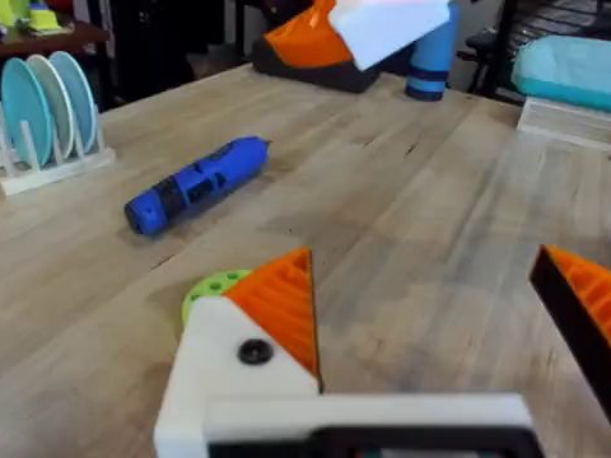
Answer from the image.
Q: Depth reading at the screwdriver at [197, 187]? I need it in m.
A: 0.485 metres.
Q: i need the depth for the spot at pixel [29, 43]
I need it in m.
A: 1.291 metres.
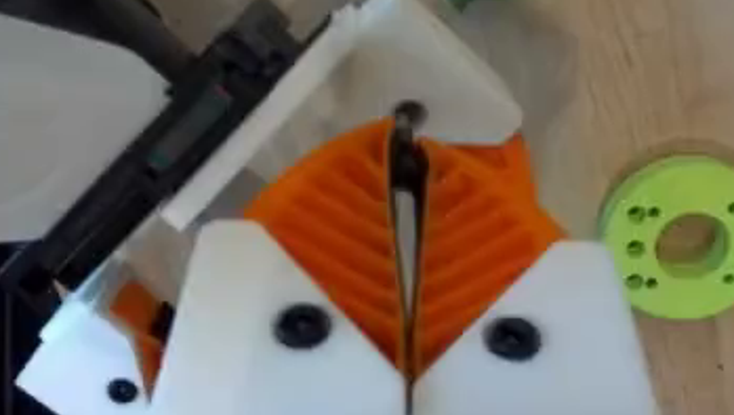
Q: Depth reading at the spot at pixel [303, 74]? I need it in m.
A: 0.200 metres.
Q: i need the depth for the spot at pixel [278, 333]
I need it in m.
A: 0.151 metres.
